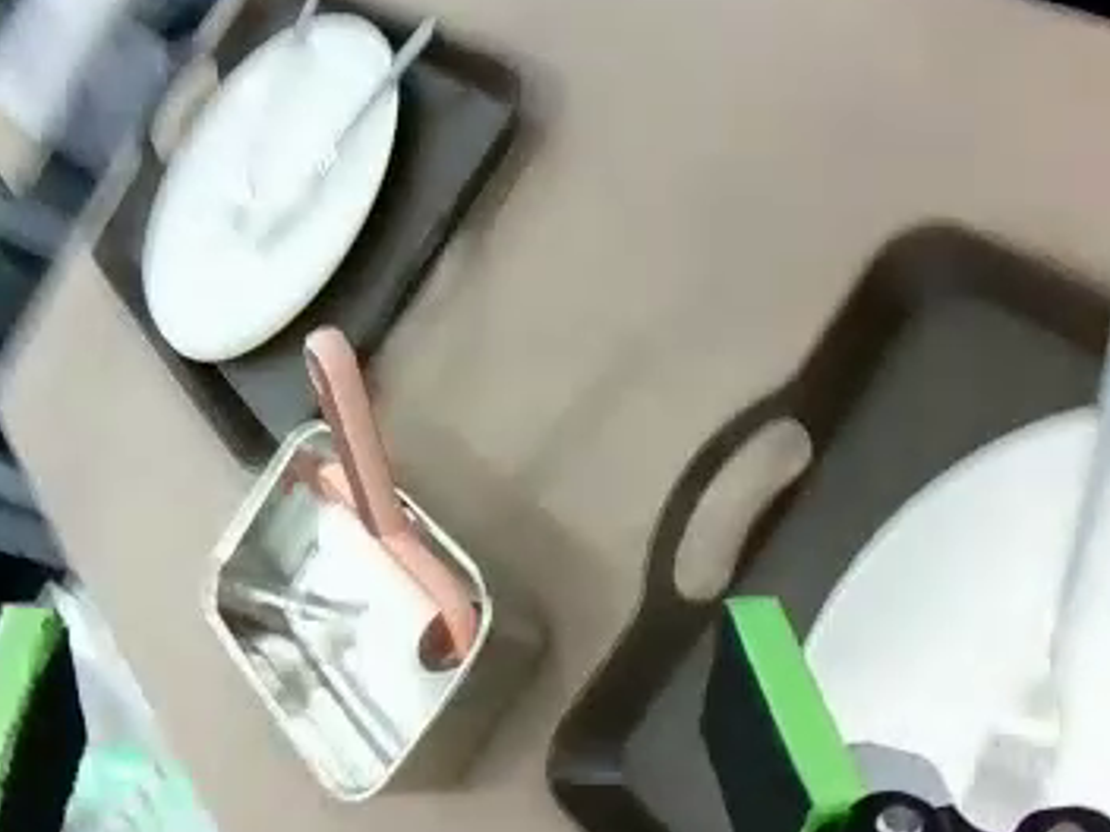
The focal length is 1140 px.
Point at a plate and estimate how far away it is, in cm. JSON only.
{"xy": [219, 282], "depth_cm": 80.1}
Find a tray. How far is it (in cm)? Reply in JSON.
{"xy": [458, 99], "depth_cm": 70.0}
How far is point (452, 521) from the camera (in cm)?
58.0
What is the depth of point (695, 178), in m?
0.552
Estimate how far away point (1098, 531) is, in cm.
35.3
